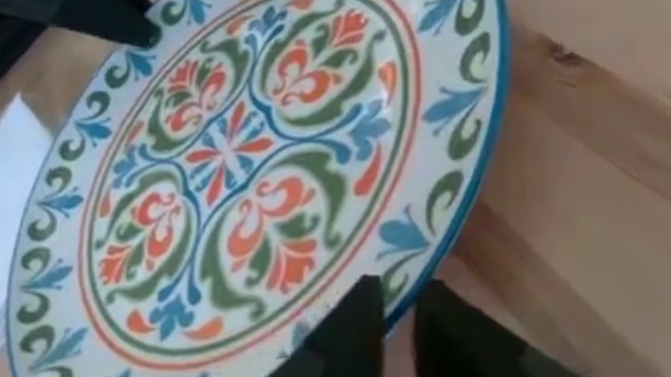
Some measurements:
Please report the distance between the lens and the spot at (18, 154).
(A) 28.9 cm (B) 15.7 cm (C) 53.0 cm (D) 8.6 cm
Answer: (A)
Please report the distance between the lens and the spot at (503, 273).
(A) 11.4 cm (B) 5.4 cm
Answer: (A)
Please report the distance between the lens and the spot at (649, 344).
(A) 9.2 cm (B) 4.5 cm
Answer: (A)
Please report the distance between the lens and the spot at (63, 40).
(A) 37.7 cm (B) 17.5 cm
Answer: (A)
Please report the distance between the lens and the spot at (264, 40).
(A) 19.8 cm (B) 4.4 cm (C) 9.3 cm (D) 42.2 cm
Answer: (A)
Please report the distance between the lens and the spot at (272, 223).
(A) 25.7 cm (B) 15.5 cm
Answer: (B)
